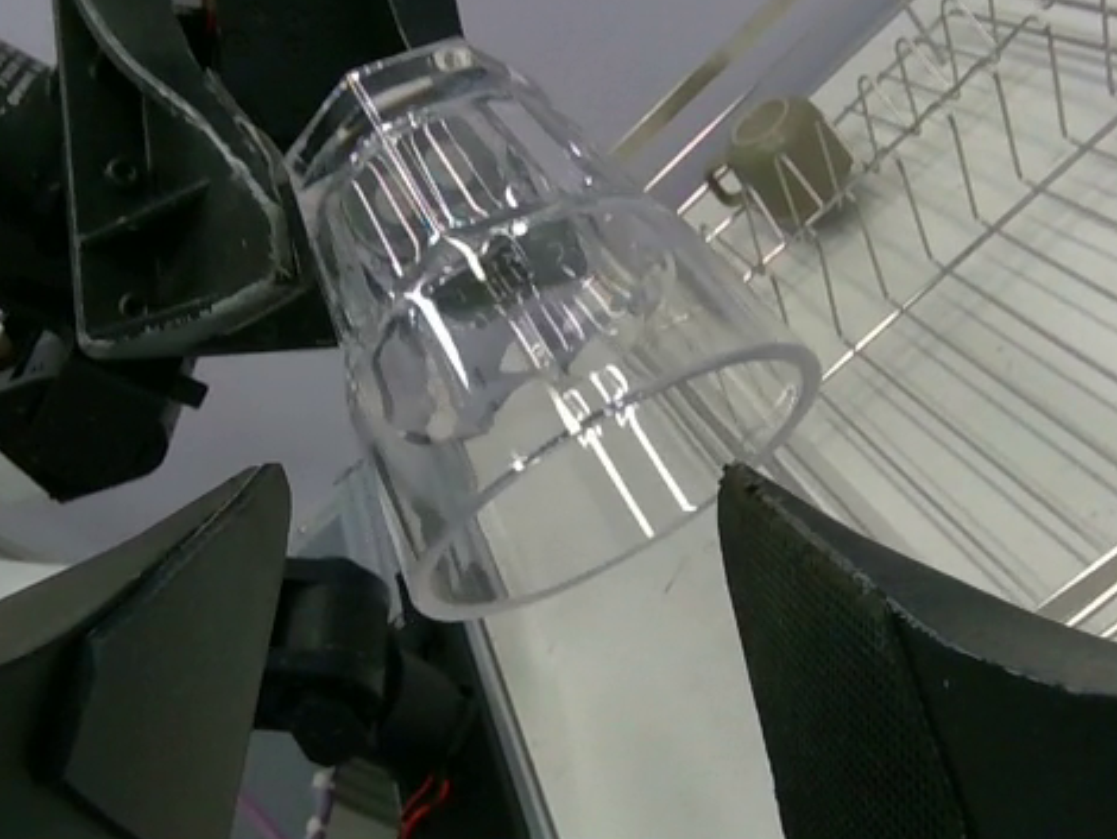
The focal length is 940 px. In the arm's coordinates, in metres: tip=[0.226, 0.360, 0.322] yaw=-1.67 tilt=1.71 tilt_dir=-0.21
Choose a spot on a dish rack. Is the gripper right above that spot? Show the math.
Dish rack: at (1013, 288)
Where the gripper would land: (497, 469)
Gap right in the image: about 0.092 m
Gap up in the image: about 0.278 m
Image right, in the arm's axes = (cos(yaw), sin(yaw)) = (cos(-1.67), sin(-1.67)) = (-0.099, -0.995)
Image up, in the arm's axes = (-sin(yaw), cos(yaw)) = (0.995, -0.099)
Move = gap right * image right + gap up * image up = 0.092 * (-0.099, -0.995) + 0.278 * (0.995, -0.099) = (0.268, -0.119) m
Target = tip + move = (0.226, 0.360) + (0.268, -0.119) = (0.494, 0.241) m
Length of the move = sqrt(0.268^2 + (-0.119)^2) = 0.293 m
Lined up (within 0.02 m)? 0.293 >= 0.02, so no
